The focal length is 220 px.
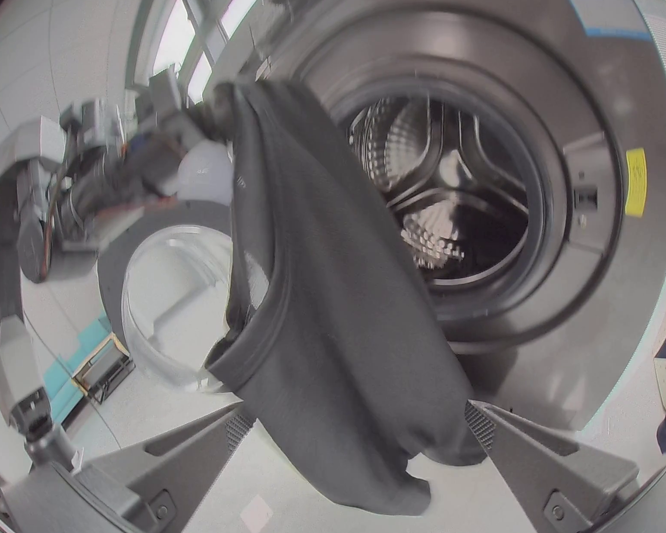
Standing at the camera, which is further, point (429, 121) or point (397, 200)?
point (397, 200)

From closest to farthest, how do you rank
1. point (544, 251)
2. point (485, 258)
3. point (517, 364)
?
point (544, 251), point (517, 364), point (485, 258)

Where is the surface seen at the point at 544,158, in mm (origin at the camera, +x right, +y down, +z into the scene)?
(176, -99, 133)

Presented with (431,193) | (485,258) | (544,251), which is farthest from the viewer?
(431,193)

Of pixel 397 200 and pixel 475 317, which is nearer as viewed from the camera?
pixel 475 317

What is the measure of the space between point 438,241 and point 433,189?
0.139 metres

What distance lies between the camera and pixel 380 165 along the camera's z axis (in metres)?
0.555

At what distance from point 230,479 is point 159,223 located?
2.356ft

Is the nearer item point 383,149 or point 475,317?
point 475,317

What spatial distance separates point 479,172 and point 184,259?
586mm

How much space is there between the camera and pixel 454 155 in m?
0.407

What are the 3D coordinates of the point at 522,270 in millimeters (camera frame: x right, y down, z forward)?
(201, 0, 191)

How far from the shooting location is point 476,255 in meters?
0.392

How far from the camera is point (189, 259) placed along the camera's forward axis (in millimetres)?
352

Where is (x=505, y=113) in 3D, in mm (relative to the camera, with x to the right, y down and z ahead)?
(140, -134, 136)

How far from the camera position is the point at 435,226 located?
542 mm

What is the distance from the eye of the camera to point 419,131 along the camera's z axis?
0.435 meters

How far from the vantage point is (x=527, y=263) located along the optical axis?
0.184 meters

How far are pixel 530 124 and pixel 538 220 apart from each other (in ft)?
0.285

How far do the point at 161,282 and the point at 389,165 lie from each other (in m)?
0.563

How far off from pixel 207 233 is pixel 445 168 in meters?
0.484

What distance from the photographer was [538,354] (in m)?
0.212

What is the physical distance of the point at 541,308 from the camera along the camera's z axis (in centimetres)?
19.2
